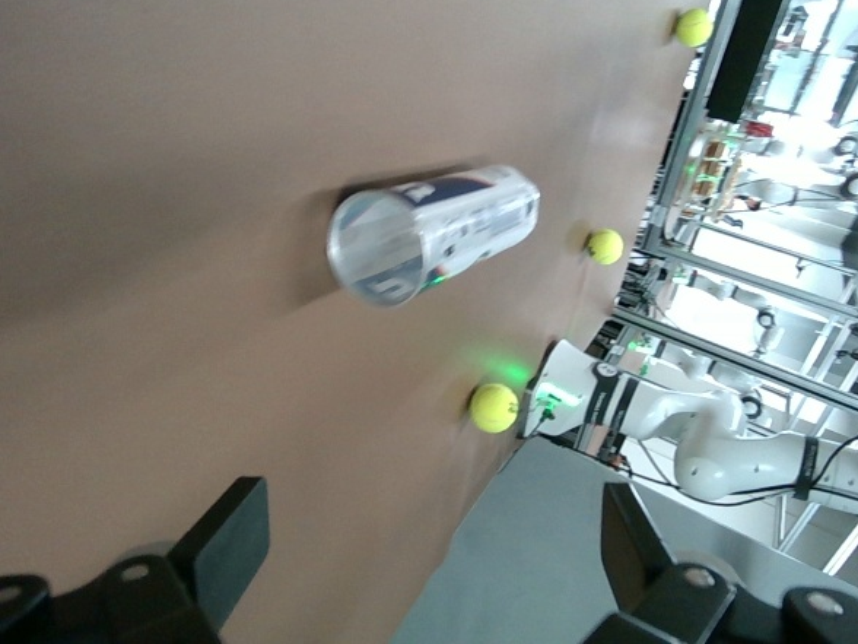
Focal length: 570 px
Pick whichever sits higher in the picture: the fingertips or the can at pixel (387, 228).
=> the can at pixel (387, 228)
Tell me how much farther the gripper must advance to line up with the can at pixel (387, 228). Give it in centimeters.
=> 20.7cm
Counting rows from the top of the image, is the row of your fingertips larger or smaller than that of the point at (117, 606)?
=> smaller
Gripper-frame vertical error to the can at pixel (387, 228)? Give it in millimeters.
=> up: 90mm
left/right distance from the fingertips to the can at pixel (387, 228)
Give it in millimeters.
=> left: 44mm
